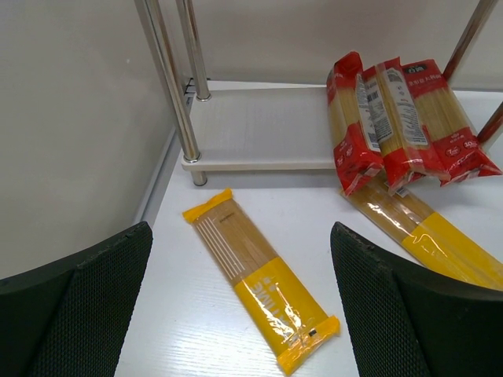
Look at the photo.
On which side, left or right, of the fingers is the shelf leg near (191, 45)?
left
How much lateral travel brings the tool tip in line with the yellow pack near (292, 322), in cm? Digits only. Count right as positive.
+5.9
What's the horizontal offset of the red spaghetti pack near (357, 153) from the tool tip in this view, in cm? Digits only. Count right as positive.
+15.4
